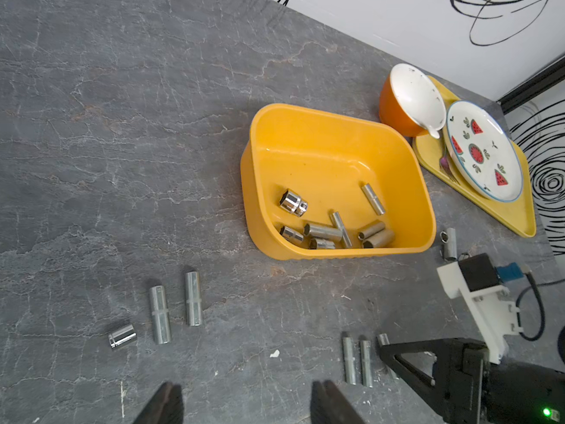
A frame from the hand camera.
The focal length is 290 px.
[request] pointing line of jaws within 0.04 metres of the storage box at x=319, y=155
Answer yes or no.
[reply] no
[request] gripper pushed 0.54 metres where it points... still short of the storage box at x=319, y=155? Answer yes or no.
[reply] no
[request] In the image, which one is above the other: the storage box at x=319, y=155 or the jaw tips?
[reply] the storage box at x=319, y=155
